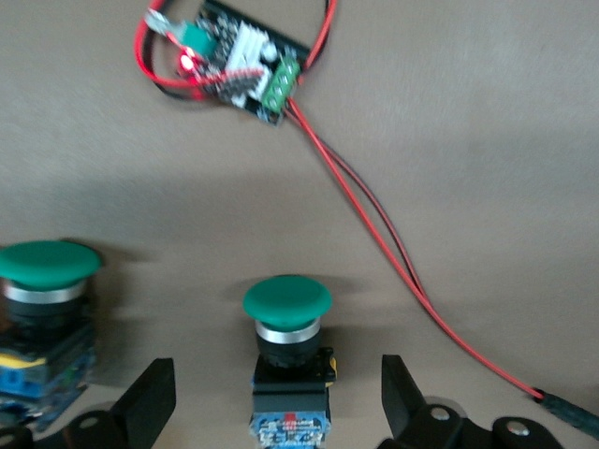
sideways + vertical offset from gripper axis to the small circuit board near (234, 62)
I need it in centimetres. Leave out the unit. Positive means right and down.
[-1.7, -13.1]

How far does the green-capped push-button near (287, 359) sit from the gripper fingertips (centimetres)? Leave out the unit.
1.0

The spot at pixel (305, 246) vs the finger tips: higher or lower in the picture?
higher

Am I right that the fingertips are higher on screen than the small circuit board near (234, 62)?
no

